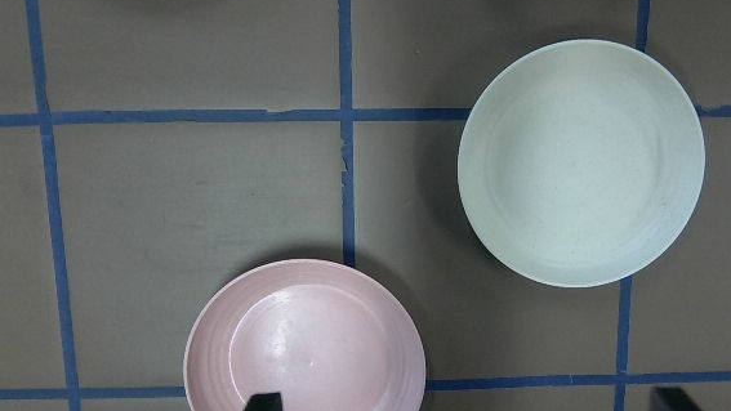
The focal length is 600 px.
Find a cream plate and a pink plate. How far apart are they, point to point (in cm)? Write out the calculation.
Cream plate: pixel (580, 162), depth ≈ 50.4 cm
Pink plate: pixel (306, 370), depth ≈ 53.4 cm
Offset across the image ≈ 30.1 cm
Depth offset = 53.4 - 50.4 = 3.0 cm
Distance = √(offset across the image² + depth offset²) = √(30.1² + 3.0²) = 30.2 cm
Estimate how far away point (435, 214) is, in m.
0.514
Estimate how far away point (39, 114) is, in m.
0.487
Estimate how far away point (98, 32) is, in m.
0.478
